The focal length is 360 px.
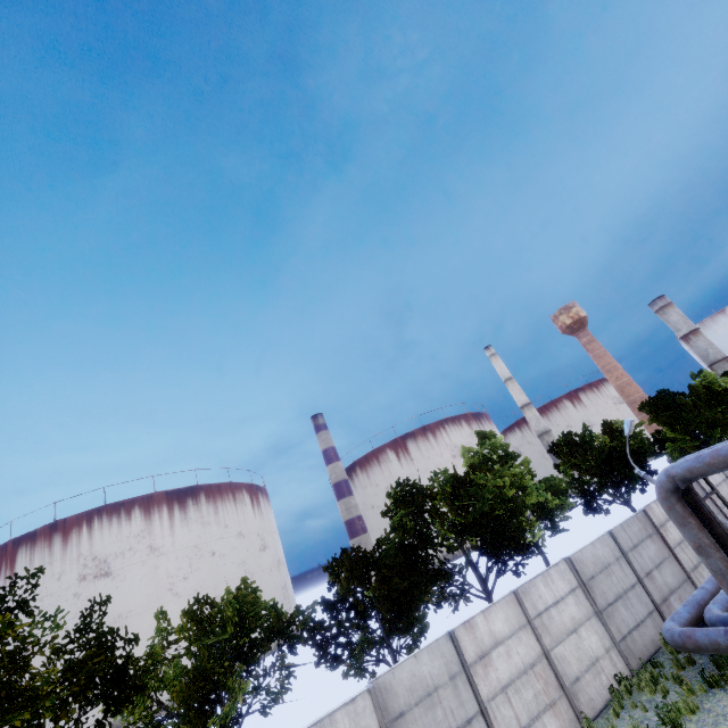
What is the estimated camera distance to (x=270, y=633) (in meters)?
13.9

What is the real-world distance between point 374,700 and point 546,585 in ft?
23.7

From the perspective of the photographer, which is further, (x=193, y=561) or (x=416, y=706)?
(x=193, y=561)

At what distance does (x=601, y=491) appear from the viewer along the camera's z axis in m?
23.3

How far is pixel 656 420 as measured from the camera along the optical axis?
28906mm

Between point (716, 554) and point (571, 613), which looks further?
point (571, 613)

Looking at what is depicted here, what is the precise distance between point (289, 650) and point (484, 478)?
35.0 feet

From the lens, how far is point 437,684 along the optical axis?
9977 millimetres

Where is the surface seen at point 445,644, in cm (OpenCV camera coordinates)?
(237, 817, 1061)

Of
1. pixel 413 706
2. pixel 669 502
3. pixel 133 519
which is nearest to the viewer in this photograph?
pixel 413 706

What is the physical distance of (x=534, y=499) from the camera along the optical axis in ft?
72.0

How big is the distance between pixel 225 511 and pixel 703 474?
75460 mm

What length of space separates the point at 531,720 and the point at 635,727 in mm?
2544

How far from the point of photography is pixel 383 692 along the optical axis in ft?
31.0

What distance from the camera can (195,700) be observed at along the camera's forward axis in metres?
11.1

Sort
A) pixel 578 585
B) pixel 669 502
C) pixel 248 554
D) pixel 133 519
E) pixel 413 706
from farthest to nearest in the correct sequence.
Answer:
pixel 248 554, pixel 133 519, pixel 578 585, pixel 669 502, pixel 413 706

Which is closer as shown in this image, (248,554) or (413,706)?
(413,706)

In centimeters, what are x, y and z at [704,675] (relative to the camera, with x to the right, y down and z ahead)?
(999, 912, 1067)

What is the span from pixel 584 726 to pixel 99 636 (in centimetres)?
1482

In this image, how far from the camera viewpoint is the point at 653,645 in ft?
42.4

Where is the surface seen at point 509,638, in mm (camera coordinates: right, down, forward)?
(4514, 8549, 11328)

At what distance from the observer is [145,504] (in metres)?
63.2

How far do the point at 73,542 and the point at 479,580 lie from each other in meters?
68.9
